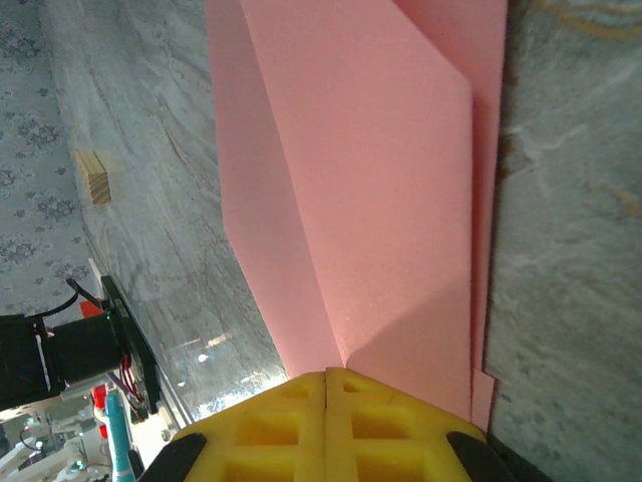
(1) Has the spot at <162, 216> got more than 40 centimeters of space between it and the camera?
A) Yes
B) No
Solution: B) No
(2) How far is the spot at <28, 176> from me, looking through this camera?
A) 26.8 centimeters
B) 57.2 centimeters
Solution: B) 57.2 centimeters
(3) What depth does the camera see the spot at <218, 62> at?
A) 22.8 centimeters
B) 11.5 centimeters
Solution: B) 11.5 centimeters
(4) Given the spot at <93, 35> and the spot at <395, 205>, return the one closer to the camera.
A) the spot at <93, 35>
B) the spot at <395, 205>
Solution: B) the spot at <395, 205>
